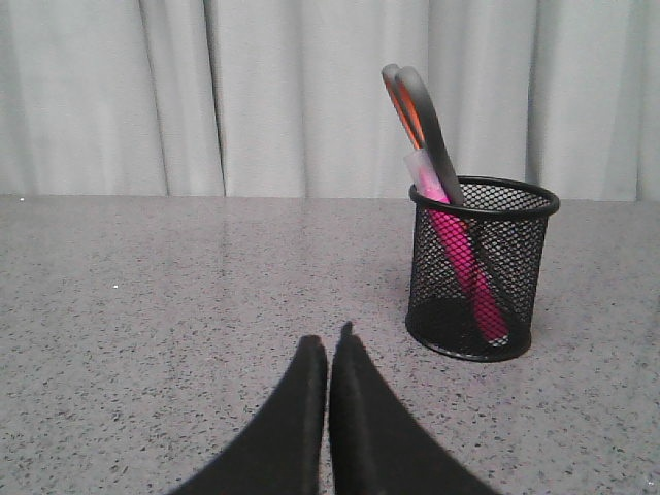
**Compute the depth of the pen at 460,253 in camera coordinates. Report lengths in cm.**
roughly 29.2 centimetres

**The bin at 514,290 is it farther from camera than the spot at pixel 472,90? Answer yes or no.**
no

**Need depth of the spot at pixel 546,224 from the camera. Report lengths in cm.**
roughly 29.6 centimetres

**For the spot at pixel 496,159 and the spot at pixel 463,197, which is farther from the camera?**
the spot at pixel 496,159

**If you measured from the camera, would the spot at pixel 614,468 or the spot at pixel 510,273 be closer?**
the spot at pixel 614,468

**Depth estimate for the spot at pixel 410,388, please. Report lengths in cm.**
roughly 28.4 centimetres

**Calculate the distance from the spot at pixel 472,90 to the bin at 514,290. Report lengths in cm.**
roughly 39.6 centimetres

